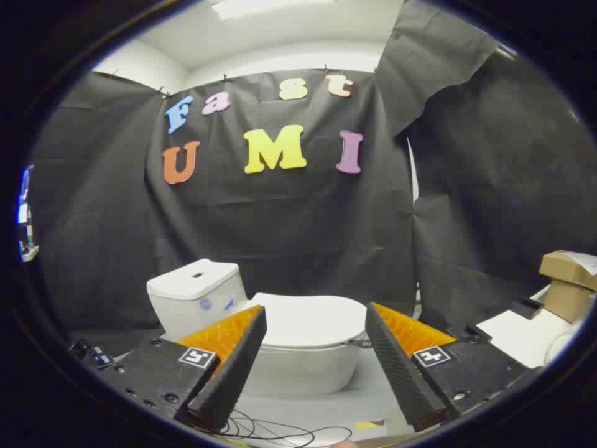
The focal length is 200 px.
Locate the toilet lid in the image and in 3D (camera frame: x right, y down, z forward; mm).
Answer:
(310, 320), at (30, 358, 578)

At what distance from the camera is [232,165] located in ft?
4.082

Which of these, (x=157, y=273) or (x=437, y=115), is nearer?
(x=437, y=115)

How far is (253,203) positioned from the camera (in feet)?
4.131

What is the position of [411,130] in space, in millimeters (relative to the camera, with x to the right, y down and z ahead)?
(637, -632, 898)

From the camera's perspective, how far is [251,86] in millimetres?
1225

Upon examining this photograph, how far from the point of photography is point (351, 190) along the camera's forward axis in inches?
48.69

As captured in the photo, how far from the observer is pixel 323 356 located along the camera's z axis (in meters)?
0.425

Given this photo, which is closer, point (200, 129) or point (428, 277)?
point (428, 277)

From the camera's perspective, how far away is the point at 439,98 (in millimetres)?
546

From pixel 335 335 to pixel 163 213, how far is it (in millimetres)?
1438

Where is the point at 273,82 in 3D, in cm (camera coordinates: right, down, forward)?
(-24.4, -130.5, 120.5)

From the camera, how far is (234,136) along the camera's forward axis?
3.999 ft

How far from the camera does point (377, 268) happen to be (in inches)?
47.64

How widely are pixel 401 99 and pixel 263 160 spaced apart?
952 millimetres

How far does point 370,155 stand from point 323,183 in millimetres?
373

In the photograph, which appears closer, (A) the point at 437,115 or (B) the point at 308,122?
(A) the point at 437,115

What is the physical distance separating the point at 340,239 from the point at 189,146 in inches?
53.74
